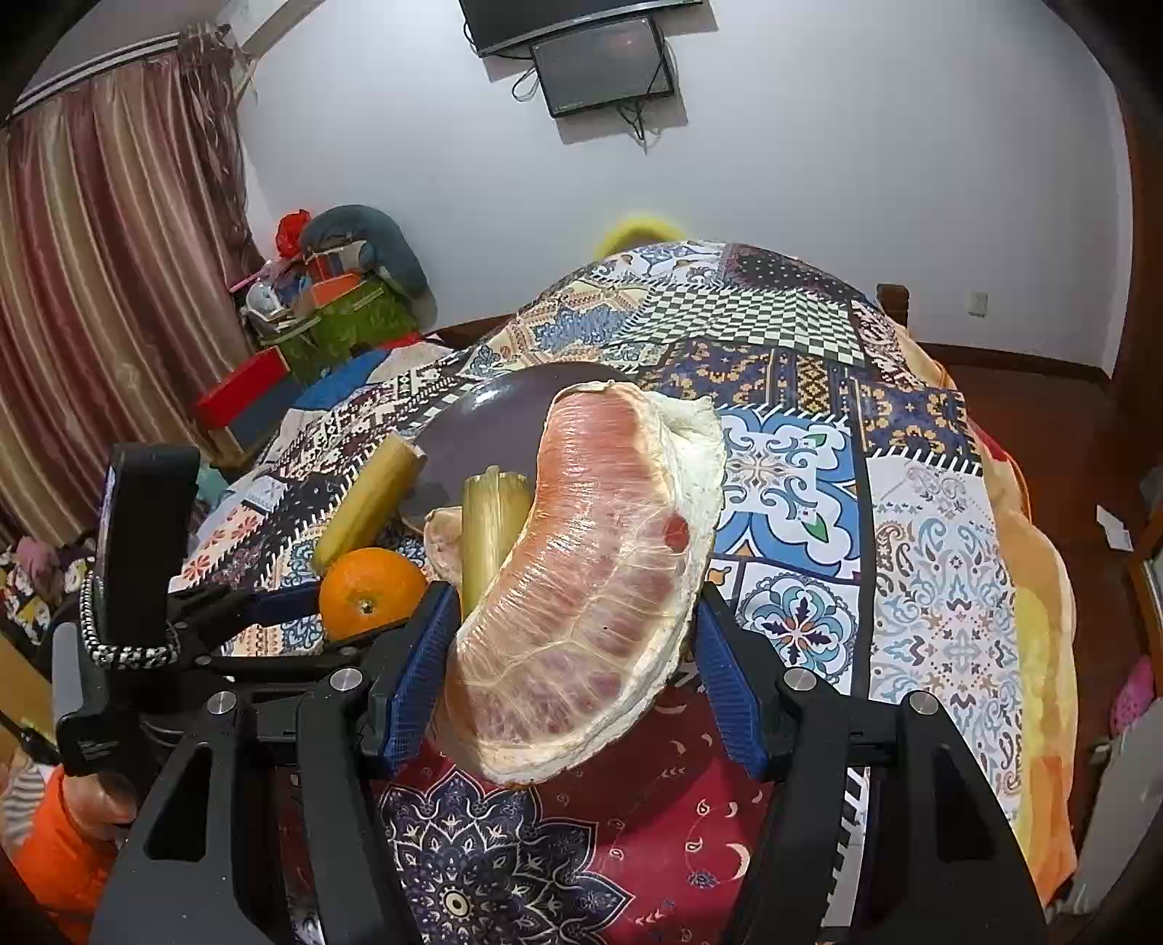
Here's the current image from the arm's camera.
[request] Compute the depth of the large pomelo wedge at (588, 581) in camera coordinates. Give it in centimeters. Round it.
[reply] 10 cm
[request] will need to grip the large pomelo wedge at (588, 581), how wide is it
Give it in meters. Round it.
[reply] 0.05 m
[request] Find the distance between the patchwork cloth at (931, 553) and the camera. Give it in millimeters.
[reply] 179 mm
